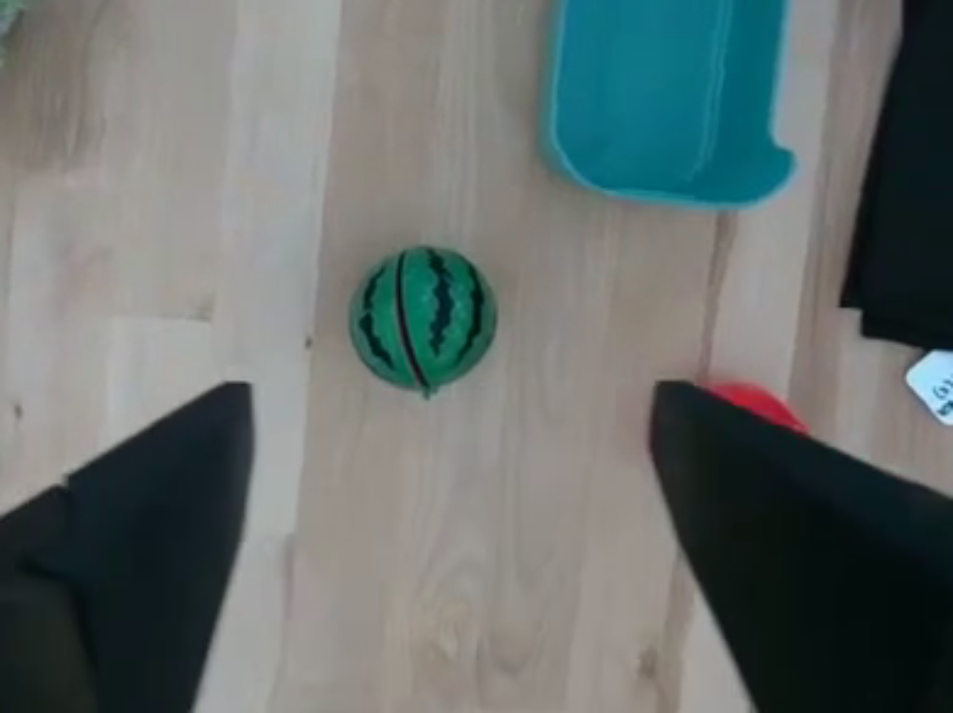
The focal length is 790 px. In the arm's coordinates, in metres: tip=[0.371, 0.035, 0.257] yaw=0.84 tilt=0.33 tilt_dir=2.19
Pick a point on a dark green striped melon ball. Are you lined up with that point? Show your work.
Dark green striped melon ball: pixel (421, 311)
Spot straight below the gripper: (375, 320)
Offset right in the picture ≈ 0.018 m
Offset up in the picture ≈ 0.004 m
Picture right, in the arm's axes = (cos(yaw), sin(yaw)) = (cos(0.84), sin(0.84)) = (0.667, 0.745)
Picture up, in the arm's axes = (-sin(yaw), cos(yaw)) = (-0.745, 0.667)
Move = offset right × picture right + offset up × picture up = 0.018 × (0.667, 0.745) + 0.004 × (-0.745, 0.667) = (0.009, 0.016) m
Target = tip + move = (0.371, 0.035) + (0.009, 0.016) = (0.380, 0.051) m
Distance to move = √(0.009² + 0.016²) = 0.018 m
Lined up (within 0.02 m)? 0.018 < 0.02, so yes
